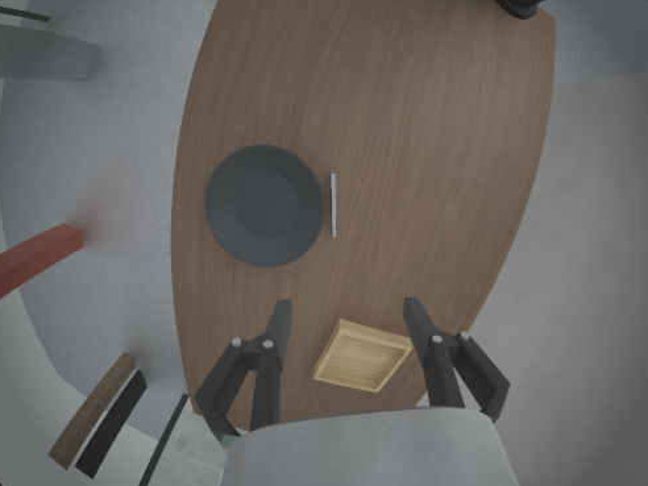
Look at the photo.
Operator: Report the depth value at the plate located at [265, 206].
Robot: roughly 32.6 cm
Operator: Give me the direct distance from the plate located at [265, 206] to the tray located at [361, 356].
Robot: roughly 29.8 cm
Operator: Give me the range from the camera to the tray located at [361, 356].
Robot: roughly 41.2 cm
